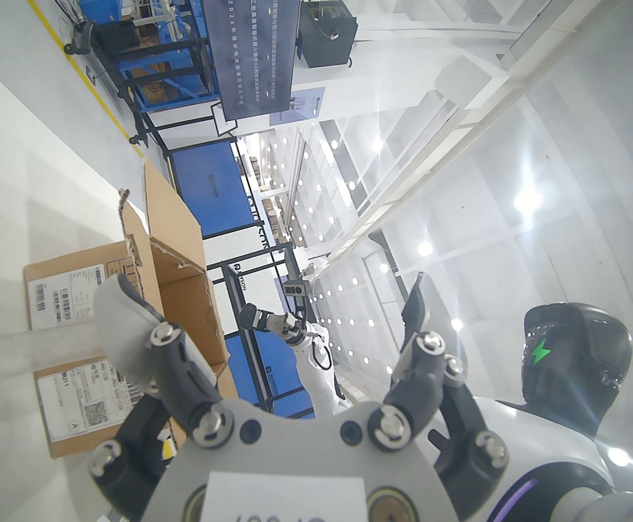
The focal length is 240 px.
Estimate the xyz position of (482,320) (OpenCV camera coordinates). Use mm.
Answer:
(4027, 1220, 5123)

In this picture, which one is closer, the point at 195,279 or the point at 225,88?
the point at 195,279

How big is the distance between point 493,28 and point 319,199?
4261 millimetres

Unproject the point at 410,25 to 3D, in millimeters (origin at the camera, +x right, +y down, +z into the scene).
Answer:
(1571, -3471, 3169)

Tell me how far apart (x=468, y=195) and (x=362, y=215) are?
224.7cm

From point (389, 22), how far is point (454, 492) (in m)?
4.89

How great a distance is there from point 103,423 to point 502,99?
634.7 cm

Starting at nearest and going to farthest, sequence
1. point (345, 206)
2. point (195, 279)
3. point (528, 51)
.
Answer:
point (195, 279) → point (528, 51) → point (345, 206)

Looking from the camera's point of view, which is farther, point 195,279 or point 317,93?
point 317,93

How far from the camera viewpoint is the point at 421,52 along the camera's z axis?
333.6cm

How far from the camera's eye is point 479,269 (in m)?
4.99

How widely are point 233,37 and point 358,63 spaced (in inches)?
89.14

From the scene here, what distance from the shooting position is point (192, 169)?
3.63 meters

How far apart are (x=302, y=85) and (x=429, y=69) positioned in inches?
86.39

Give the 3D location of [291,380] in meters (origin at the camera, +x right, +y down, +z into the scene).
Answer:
(-0.147, 1.571, 3.197)

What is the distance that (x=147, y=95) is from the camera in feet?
8.83

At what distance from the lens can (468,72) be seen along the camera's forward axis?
3483mm

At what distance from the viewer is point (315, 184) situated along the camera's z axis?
598.7cm

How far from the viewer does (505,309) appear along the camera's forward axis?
185.14 inches

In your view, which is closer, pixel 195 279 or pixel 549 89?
pixel 195 279

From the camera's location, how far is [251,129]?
11.974 ft

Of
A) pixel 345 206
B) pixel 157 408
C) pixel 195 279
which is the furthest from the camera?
pixel 345 206

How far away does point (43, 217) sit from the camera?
32.1 centimetres
